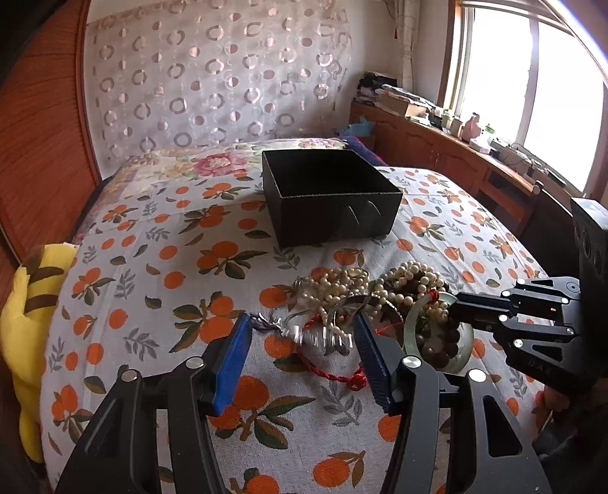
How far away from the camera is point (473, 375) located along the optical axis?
58 mm

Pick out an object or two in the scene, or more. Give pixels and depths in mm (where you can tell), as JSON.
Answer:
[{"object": "cluttered wooden cabinet", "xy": [456, 152], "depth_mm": 1115}, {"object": "patterned curtain", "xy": [213, 76], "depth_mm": 1369}, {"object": "yellow plush toy", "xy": [23, 327]}]

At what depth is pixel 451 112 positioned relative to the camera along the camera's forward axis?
1.36m

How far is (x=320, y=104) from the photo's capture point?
183.2 cm

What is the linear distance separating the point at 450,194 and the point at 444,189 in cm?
2.1

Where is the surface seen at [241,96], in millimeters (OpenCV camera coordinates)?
(-525, -1380, 1588)

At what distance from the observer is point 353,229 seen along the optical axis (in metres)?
0.23

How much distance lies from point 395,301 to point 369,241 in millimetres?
88

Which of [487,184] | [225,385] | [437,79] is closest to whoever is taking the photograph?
[225,385]

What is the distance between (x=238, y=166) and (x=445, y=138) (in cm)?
127.1

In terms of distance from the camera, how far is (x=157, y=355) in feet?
0.45

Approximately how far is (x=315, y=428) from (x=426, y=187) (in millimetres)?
414

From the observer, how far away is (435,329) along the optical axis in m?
0.17

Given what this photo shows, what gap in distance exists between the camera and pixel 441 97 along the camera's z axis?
1369mm

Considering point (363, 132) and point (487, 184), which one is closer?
point (487, 184)

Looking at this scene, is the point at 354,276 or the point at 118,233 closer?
the point at 354,276

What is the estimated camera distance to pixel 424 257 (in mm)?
237

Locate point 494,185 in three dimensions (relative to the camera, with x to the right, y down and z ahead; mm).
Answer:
(1068, -408, 931)
